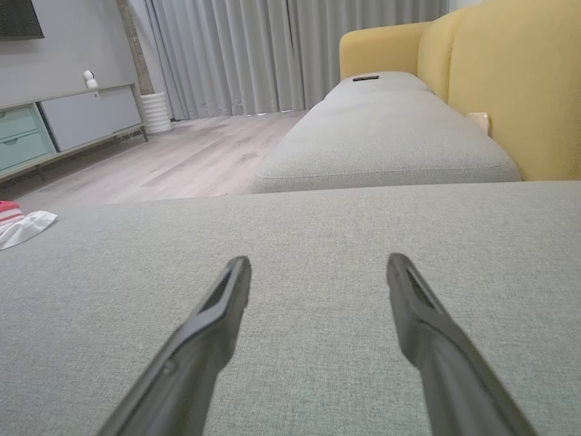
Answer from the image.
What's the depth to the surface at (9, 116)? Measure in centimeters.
205.5 cm, roughly.
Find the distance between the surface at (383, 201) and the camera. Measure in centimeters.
It's 41.0 cm away.
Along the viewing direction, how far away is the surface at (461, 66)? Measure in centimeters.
It's about 124.5 cm away.
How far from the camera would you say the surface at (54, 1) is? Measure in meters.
It's 2.777 m away.
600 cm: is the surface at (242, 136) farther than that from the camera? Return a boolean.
False
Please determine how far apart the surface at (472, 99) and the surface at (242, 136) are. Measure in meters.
Roughly 2.079 m in a straight line.
